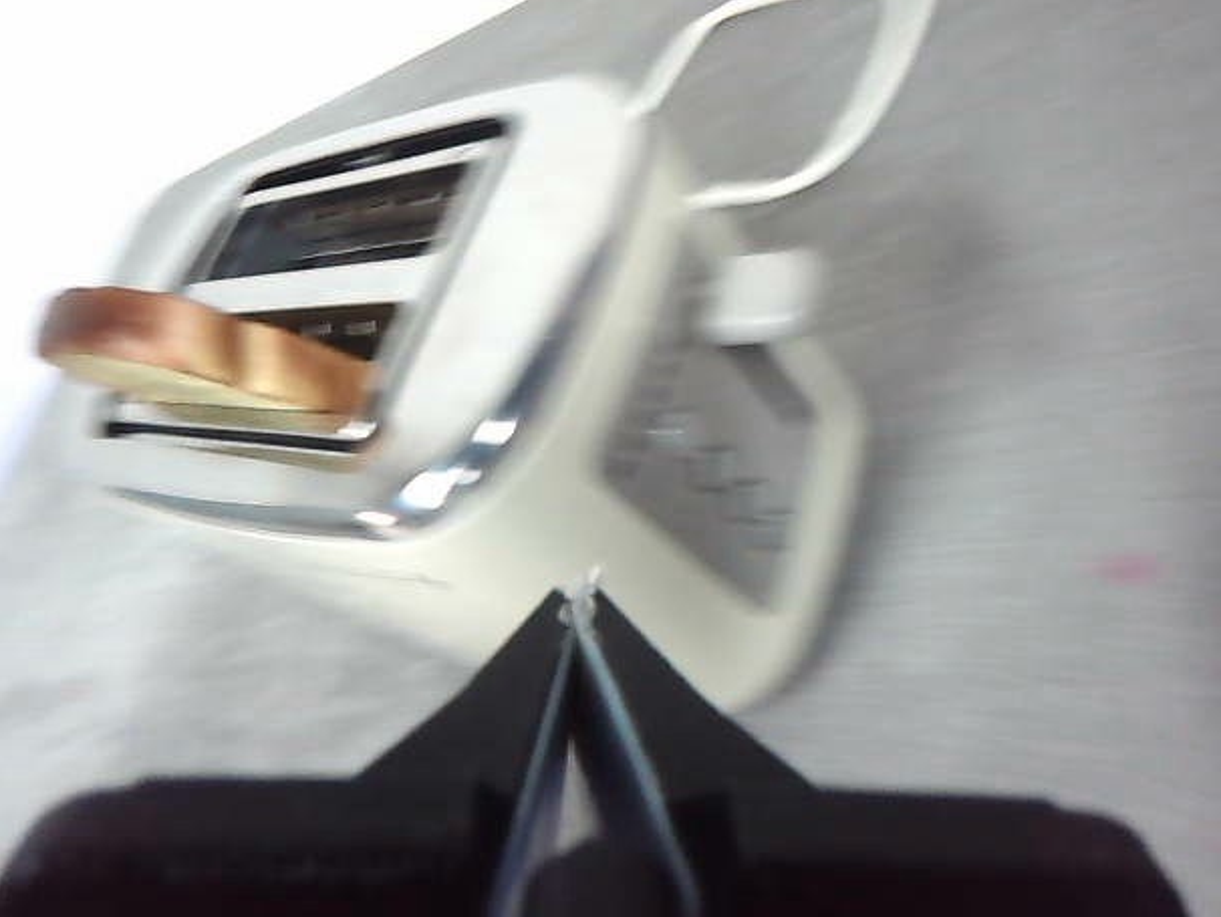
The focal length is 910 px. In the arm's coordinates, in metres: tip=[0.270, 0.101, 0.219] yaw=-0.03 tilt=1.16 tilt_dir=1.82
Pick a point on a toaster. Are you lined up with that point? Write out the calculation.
Toaster: at (609, 394)
Spot straight below the gripper: (962, 913)
Offset right in the picture ~ -0.022 m
Offset up in the picture ~ 0.089 m
Picture right, in the arm's axes = (cos(yaw), sin(yaw)) = (cos(-0.03), sin(-0.03)) = (1.000, -0.030)
Picture up, in the arm's axes = (-sin(yaw), cos(yaw)) = (0.030, 1.000)
Move = offset right * picture right + offset up * picture up = -0.022 * (1.000, -0.030) + 0.089 * (0.030, 1.000) = (-0.019, 0.090) m
Goal = tip + move = (0.270, 0.101) + (-0.019, 0.090) = (0.251, 0.191) m
Length of the move = sqrt((-0.019)**2 + 0.090**2) = 0.092 m
Lined up (within 0.02 m)? 0.092 >= 0.02, so no
